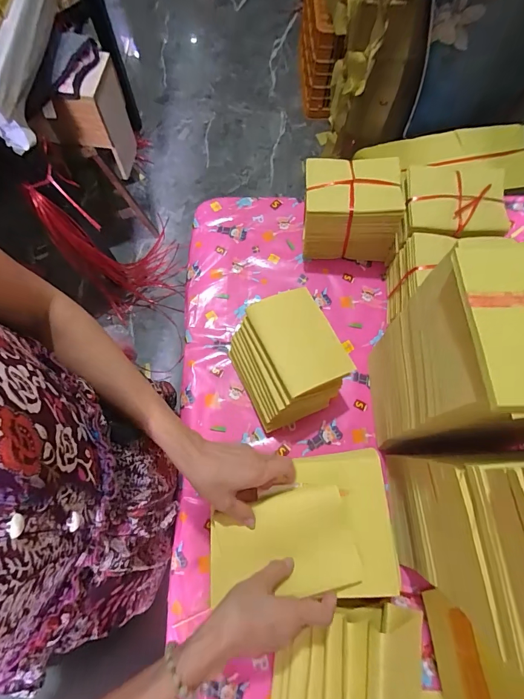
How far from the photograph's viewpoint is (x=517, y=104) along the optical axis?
1118mm

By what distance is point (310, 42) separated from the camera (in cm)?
154.7

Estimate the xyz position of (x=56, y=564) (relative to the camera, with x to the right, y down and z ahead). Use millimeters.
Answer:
(-140, 146, 245)

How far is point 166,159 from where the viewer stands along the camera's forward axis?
1.715m

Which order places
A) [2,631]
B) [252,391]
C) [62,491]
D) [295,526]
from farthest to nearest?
[252,391] > [295,526] > [62,491] > [2,631]

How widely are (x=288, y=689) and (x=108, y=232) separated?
1.540 m

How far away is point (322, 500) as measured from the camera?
0.456 m

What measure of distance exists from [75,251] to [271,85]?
1390mm

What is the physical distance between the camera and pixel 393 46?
1.000 meters

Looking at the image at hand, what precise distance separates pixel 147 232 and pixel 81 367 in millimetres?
1323

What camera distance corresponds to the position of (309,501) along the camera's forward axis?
0.457 m

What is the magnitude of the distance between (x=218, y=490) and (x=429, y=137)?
1.021m

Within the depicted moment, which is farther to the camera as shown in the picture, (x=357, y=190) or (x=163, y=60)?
(x=163, y=60)

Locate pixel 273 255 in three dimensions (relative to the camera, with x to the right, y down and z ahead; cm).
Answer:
(2.2, -18.4, 70.7)

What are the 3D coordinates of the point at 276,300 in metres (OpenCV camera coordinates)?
(0.023, -0.075, 0.552)

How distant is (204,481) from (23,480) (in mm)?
213

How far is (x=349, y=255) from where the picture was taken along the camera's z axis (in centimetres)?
69.8

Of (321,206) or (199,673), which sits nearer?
(199,673)

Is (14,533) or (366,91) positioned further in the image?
(366,91)

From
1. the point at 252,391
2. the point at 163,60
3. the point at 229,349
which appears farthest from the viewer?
the point at 163,60

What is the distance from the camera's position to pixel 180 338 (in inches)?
58.91

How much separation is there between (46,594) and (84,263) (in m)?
1.231

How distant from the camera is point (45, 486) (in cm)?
22.7
